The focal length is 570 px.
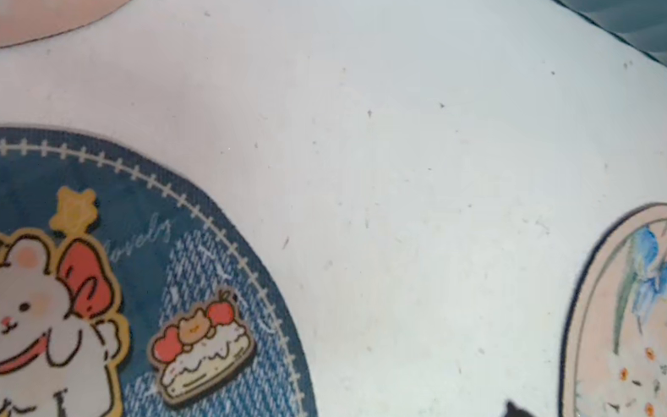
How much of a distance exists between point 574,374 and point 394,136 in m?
0.12

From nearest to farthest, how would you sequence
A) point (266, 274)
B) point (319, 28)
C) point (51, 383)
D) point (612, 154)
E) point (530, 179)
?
point (51, 383), point (266, 274), point (319, 28), point (530, 179), point (612, 154)

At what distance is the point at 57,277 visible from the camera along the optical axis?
0.15m

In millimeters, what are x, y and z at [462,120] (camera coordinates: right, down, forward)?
(49, -35, 243)

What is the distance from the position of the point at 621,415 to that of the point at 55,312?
0.754 feet

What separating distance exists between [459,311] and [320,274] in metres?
0.06

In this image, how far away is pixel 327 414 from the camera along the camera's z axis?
19.6 centimetres

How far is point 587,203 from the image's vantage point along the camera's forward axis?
28.1cm

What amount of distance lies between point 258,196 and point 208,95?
3.5 centimetres

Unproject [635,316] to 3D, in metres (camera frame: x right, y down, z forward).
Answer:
(0.123, 0.040, 0.286)

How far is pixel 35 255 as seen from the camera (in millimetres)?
145

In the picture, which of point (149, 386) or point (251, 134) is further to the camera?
point (251, 134)

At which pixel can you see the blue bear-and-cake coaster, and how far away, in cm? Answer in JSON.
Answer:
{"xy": [8, 329], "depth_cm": 14.0}

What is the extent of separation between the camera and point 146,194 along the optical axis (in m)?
0.16

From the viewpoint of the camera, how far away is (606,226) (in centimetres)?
28.6

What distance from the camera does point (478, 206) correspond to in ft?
0.80

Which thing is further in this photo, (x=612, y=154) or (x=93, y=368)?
(x=612, y=154)

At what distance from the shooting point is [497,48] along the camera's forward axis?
0.26 metres
